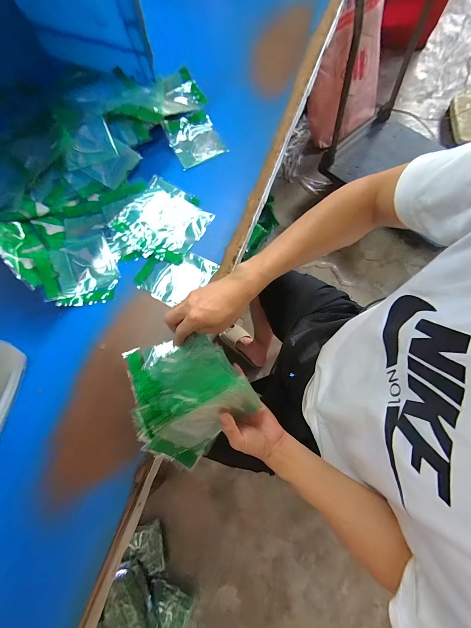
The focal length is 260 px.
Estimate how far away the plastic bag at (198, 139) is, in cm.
58.0
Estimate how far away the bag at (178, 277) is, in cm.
47.9
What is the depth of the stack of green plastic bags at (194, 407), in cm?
39.5
